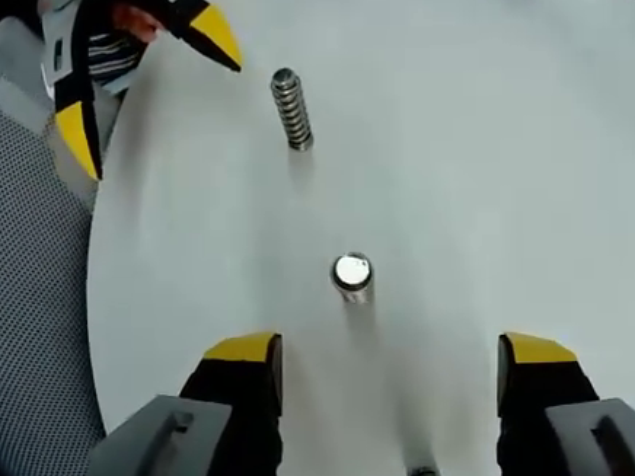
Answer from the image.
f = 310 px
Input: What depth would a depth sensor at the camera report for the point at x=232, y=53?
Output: Around 0.16m.
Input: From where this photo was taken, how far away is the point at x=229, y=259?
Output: It's roughly 0.17m from the lens.
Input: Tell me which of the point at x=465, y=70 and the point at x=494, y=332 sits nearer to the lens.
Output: It's the point at x=494, y=332.
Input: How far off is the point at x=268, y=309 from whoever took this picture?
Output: Its depth is about 0.16m.
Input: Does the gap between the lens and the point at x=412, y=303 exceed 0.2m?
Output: no
